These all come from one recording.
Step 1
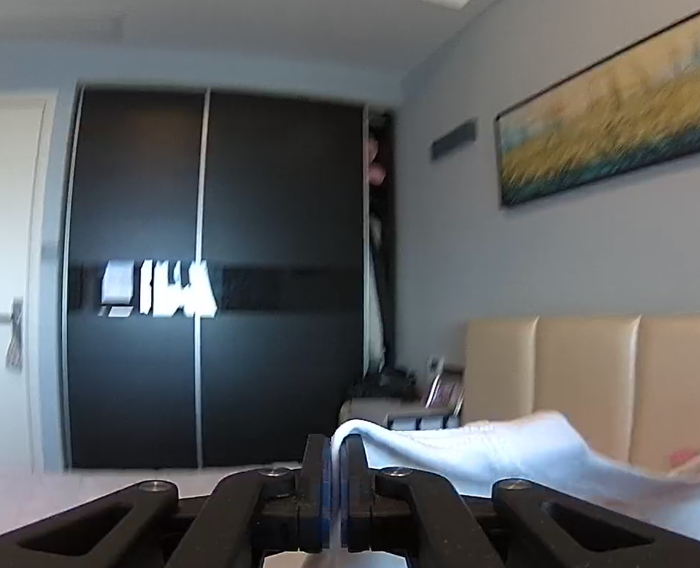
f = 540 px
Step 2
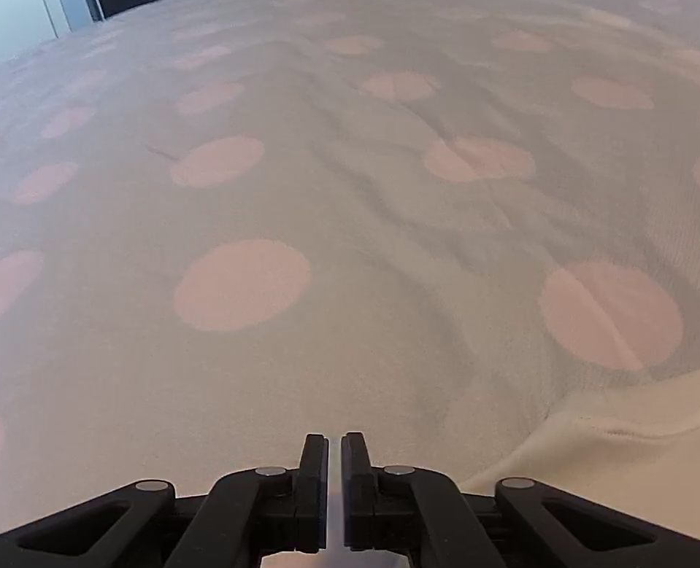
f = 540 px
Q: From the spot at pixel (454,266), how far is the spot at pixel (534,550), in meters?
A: 0.20
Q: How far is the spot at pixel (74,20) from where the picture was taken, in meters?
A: 1.74
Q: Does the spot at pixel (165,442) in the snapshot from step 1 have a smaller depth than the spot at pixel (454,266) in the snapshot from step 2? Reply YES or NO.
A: NO.
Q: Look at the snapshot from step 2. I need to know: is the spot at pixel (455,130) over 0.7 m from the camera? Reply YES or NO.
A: NO.
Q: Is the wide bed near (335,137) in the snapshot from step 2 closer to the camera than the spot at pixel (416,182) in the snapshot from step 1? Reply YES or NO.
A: YES.
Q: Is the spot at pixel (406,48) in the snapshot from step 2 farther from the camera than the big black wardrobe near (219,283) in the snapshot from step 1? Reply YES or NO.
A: NO.
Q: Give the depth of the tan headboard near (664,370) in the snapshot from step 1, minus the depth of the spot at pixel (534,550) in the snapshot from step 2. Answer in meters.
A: 1.18
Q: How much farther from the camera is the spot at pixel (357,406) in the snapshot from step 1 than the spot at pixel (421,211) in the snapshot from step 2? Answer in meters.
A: 2.21
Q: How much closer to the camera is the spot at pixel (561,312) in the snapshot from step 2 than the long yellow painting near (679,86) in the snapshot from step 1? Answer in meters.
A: 1.03
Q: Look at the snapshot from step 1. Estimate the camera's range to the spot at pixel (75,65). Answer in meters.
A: 2.44
